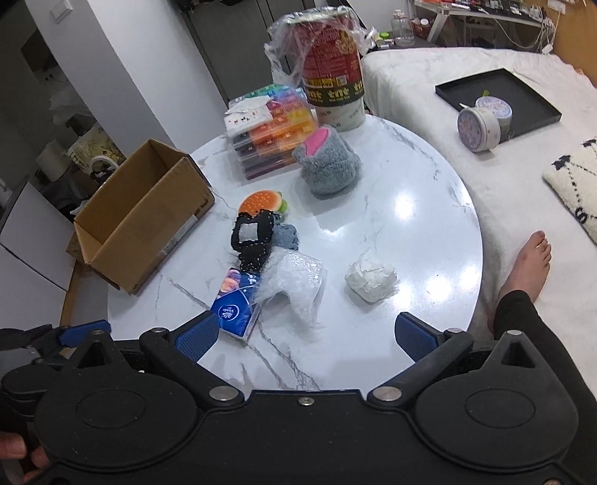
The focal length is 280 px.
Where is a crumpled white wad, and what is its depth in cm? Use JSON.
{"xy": [371, 280], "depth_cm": 25.7}
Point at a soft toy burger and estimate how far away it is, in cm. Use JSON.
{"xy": [261, 202], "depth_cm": 34.6}
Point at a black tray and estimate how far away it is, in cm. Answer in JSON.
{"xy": [502, 94], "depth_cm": 75.8}
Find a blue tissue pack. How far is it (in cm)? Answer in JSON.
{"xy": [235, 306], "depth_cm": 28.2}
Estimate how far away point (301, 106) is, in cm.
40.4
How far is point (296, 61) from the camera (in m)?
0.322
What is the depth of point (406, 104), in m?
0.863
